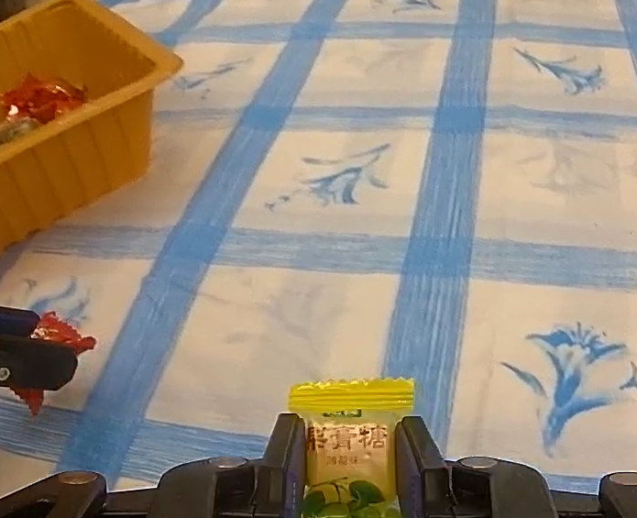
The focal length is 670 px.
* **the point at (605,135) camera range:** 34.6 cm
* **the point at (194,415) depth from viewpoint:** 25.9 cm
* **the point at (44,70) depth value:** 47.2 cm
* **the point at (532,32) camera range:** 43.8 cm
